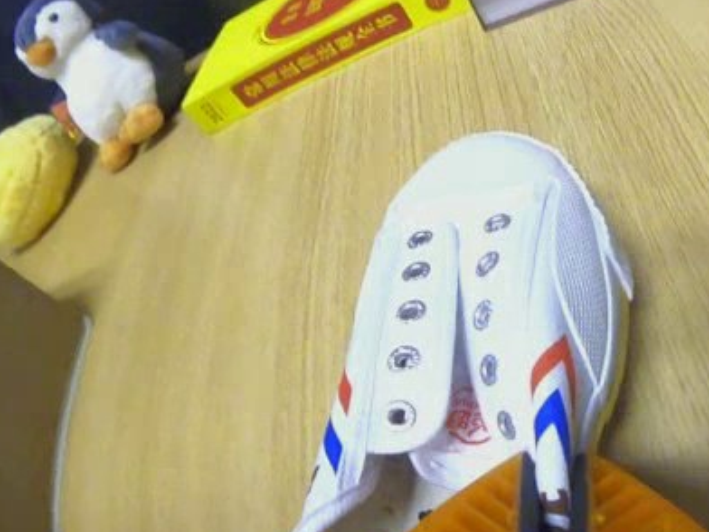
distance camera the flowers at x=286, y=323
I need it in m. flowers not visible
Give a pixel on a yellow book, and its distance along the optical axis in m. x=326, y=24, 0.445 meters
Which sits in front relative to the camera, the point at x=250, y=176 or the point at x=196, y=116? point at x=250, y=176
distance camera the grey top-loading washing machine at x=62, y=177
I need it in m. grey top-loading washing machine not visible
